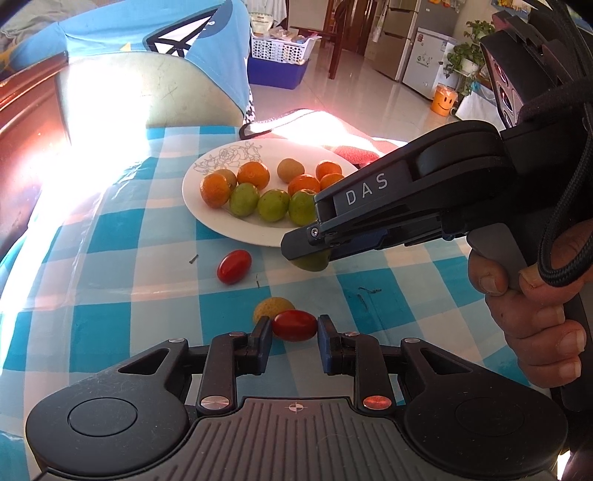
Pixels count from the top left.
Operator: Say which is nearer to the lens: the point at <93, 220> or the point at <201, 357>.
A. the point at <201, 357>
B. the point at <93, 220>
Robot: A.
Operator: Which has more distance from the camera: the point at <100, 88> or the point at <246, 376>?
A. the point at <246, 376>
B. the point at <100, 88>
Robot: B.
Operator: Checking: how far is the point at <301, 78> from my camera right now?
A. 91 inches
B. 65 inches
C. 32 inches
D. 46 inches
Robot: B.
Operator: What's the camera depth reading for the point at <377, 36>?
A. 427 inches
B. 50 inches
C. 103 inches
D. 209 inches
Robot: C.
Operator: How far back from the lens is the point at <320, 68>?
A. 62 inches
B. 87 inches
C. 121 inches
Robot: B.
